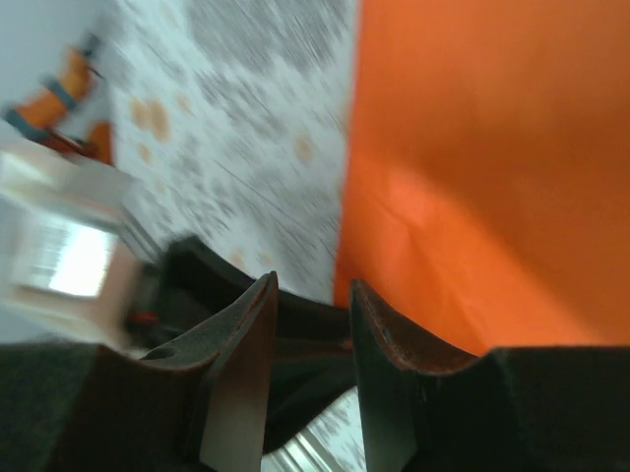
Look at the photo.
Q1. What is the true 3D distance from point 72,137 to the paper @ 492,147? (Unit: cm)
A1. 50.9

Q2. Depth to point 249,140, please. (Unit: cm)
A2. 27.5

Q3. How far is point 400,18 from where the picture was taken? (Unit: cm)
A3. 17.2

Q4. distance from camera to the paper @ 492,147? (Unit: cm)
A4. 15.9

Q5. Who's closer to the camera, point 301,453 or point 399,28?
A5. point 399,28

Q6. Point 72,137 is how far from the camera? (Unit: cm)
A6. 48.5

